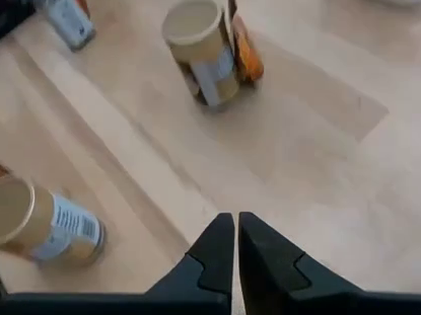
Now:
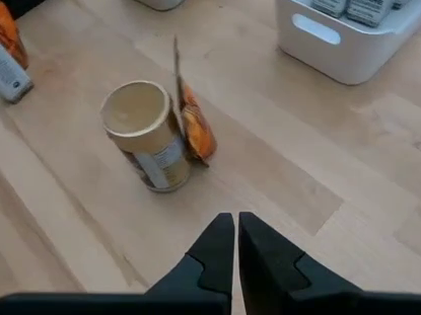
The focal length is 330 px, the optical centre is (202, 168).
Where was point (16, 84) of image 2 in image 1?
[82, 30]
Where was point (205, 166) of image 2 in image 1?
[254, 88]
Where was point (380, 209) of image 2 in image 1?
out of view
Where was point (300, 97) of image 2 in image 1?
[347, 21]
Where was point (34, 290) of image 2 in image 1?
[104, 195]
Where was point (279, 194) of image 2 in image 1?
[325, 108]
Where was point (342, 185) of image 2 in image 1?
[389, 97]
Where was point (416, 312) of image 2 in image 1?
on the gripper
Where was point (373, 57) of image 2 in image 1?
out of view
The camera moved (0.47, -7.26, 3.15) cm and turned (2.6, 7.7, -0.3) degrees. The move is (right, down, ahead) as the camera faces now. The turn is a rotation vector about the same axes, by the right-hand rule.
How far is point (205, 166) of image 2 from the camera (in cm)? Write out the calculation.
Same point in image 1: (254, 88)
Lens distortion: small
With the camera's turn undone = (254, 88) rotated by (-2.6, -7.7, 0.3) degrees = (209, 105)
Shift in y = 105 - 166 = -61 px
Pixels from centre = 105 - 168 = -63 px
Depth = (focal length * move down - pixels from centre * move ahead) / shift = (330 * (-7.26) - (-63) * 3.15) / (-61) = (-2395.8 - (-198.45)) / (-61) = -2197.35 / (-61) = 36.0 cm
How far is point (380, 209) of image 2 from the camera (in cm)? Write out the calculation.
Same point in image 1: out of view, so can't triangulate
Depth by eye ~ 30.7 cm
